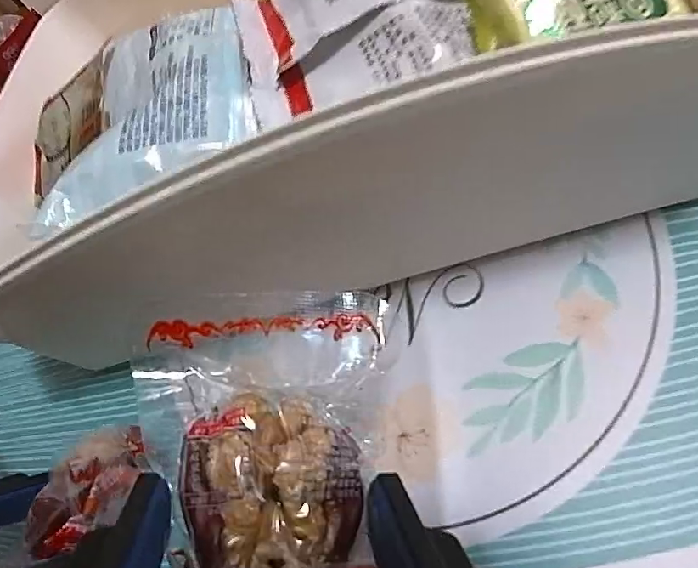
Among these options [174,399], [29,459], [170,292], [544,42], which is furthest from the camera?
[29,459]

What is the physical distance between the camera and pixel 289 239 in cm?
13.9

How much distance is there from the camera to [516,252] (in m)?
0.172

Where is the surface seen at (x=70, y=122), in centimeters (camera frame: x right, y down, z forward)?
(-12.1, -7.7, 20.3)

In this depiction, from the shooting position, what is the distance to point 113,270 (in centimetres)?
13.6

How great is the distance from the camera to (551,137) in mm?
117

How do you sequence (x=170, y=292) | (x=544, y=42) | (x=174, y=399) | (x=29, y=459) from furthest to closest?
(x=29, y=459) > (x=170, y=292) > (x=174, y=399) > (x=544, y=42)

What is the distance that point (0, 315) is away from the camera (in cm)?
14.2

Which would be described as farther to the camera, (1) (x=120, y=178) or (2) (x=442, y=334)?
(2) (x=442, y=334)

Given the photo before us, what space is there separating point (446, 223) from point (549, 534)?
9.2cm

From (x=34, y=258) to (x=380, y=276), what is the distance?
0.342 feet

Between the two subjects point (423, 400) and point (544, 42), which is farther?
point (423, 400)

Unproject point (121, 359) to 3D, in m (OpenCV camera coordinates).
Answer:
(-0.088, 0.028, 0.187)

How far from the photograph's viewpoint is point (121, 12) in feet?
0.930

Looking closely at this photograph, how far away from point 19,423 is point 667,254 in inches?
11.66

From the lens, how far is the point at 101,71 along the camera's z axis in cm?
21.1

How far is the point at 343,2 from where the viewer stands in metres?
0.150

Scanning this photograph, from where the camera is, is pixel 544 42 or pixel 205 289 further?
pixel 205 289

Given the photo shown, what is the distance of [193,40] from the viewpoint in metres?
0.173

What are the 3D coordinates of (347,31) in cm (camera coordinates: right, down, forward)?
(0.2, -7.7, 14.6)

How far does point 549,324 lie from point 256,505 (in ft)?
0.346

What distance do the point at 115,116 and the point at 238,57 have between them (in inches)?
2.59
